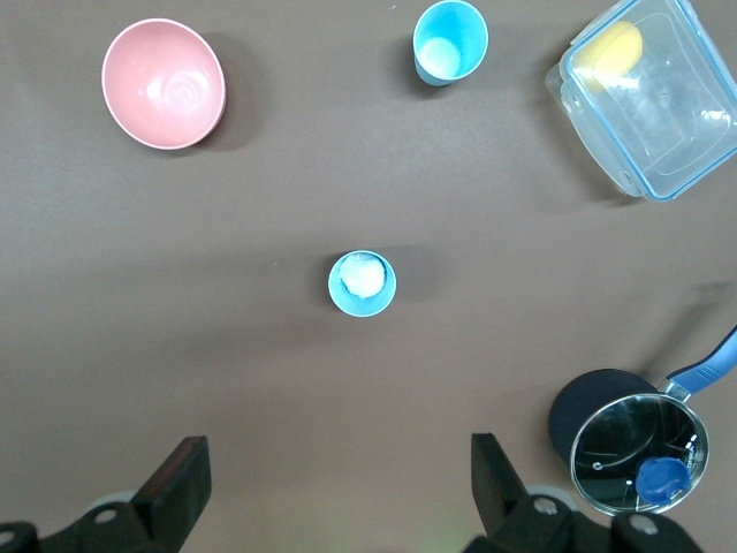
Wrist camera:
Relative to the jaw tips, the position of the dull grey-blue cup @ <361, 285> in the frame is higher.
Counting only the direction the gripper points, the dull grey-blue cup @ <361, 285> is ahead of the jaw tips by 15.9 inches.
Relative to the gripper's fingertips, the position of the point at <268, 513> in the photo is lower.
